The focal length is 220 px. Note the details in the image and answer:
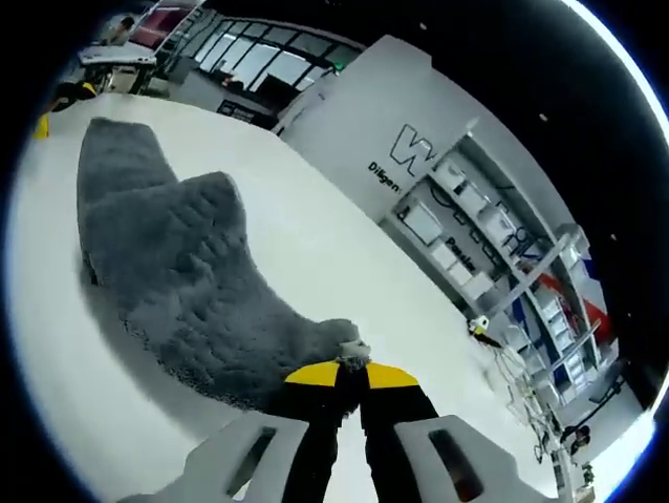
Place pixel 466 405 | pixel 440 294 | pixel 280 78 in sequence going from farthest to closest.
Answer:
pixel 280 78, pixel 440 294, pixel 466 405

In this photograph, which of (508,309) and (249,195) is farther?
(508,309)

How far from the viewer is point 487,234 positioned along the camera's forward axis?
5.436 ft

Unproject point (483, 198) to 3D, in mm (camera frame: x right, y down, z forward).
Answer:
(1405, -516, 1716)

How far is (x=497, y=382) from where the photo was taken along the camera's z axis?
0.469 meters

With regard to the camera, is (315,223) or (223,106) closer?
(315,223)

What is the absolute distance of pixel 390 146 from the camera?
7.735 ft

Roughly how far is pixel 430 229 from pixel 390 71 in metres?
2.065

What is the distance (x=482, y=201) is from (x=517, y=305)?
5.408 feet

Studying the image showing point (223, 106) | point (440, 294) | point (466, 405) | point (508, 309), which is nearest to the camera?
point (466, 405)

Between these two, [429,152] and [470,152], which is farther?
[429,152]

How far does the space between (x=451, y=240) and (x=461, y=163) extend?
0.941 metres

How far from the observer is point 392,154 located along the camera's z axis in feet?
7.796

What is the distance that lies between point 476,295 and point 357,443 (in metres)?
2.373

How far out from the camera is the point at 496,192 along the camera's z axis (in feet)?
6.680

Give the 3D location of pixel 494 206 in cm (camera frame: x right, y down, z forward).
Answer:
(150.6, -44.9, 167.7)

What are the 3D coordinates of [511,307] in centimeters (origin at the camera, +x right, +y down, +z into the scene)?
(231.8, 71.3, 216.8)

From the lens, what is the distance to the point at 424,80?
77.56 inches

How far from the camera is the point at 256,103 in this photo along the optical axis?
1.931 meters

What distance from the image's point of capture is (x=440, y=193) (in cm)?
227.6

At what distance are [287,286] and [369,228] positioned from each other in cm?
56.3

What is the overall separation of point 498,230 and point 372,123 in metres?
1.851

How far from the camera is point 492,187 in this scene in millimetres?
2040
